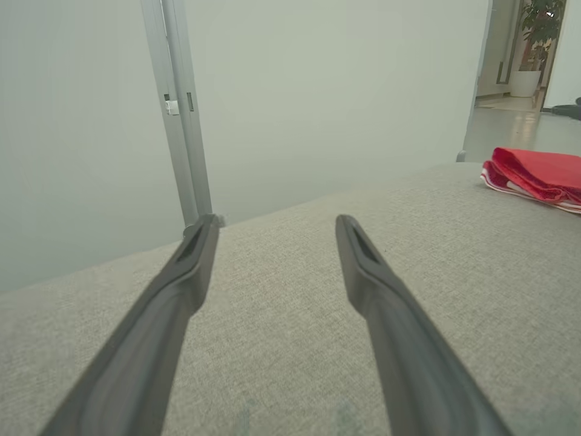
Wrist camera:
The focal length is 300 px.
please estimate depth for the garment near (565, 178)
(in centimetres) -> The distance from the camera to the garment near (565, 178) is 36.3 centimetres.
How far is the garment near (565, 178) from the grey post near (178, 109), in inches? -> The real-world distance between the garment near (565, 178) and the grey post near (178, 109) is approximately 23.5 inches.
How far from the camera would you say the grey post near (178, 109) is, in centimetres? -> The z-distance from the camera to the grey post near (178, 109) is 54.7 centimetres.
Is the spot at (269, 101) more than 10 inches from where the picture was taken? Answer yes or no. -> yes
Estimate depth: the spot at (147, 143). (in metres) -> Along the camera's viewing axis, the spot at (147, 143) is 0.530 metres out.
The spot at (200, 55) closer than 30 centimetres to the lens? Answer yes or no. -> no
